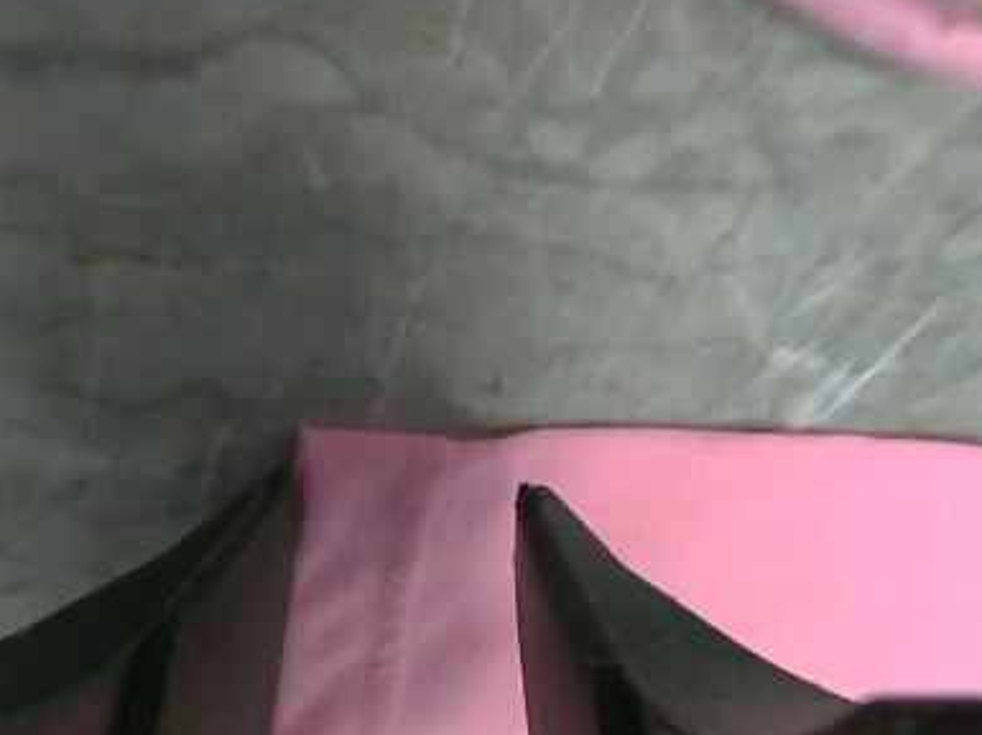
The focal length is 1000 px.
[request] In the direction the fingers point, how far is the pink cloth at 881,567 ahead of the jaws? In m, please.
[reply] 0.026 m
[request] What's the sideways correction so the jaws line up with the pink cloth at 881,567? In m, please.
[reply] 0.100 m right
